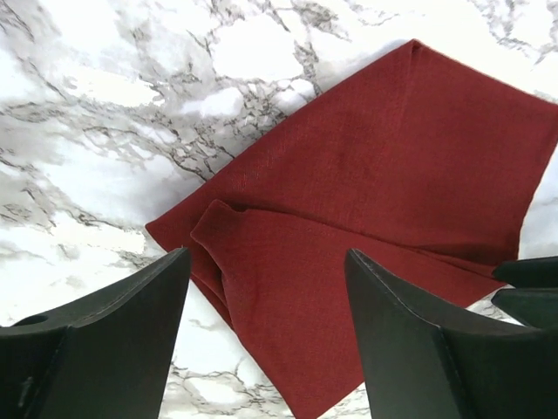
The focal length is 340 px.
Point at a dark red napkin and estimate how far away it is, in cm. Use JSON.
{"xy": [413, 165], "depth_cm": 27.1}
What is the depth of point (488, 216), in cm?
30.9
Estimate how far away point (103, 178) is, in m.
0.213
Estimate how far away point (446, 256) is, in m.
0.306
